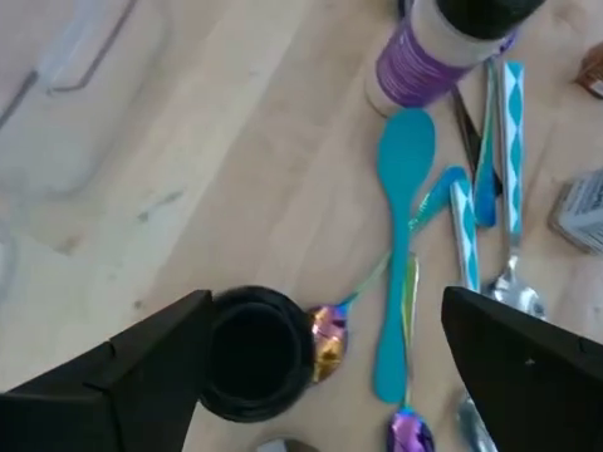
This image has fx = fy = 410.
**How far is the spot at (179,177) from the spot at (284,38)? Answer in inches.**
4.5

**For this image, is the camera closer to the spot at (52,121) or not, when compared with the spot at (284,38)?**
yep

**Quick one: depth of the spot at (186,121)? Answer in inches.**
9.6

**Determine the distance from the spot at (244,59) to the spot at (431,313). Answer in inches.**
7.8

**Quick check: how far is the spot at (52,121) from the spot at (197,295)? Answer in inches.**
7.5

